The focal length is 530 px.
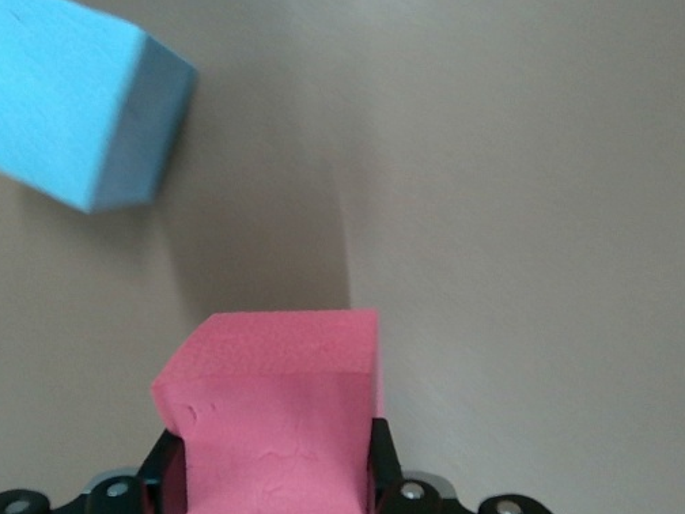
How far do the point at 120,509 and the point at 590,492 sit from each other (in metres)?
0.224

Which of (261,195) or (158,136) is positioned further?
(261,195)

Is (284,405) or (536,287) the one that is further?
(536,287)

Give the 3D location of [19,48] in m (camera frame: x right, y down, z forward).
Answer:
(-0.099, -0.064, 0.155)

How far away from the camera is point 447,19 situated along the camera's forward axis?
21.6 cm

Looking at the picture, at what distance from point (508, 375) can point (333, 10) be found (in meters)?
0.174

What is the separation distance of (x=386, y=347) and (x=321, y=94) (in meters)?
0.113

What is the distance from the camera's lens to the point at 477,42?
0.713 feet

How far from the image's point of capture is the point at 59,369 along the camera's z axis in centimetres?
23.6

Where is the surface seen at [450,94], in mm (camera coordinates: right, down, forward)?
(44, -67, 220)

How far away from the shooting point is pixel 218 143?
0.222m

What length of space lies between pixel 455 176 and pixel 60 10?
6.14 inches

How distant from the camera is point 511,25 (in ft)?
0.710

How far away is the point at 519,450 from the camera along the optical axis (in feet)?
0.804

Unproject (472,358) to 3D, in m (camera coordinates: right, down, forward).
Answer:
(0.058, 0.045, 0.238)

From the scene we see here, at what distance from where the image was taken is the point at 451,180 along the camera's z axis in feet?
0.741

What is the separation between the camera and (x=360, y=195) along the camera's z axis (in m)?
0.226

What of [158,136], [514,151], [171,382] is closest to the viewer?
[171,382]

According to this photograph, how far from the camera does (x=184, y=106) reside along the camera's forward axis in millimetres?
218

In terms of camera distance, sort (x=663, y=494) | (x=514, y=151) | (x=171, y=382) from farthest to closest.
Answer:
(x=663, y=494)
(x=514, y=151)
(x=171, y=382)

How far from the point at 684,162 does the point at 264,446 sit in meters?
0.206

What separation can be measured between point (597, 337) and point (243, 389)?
0.173 m
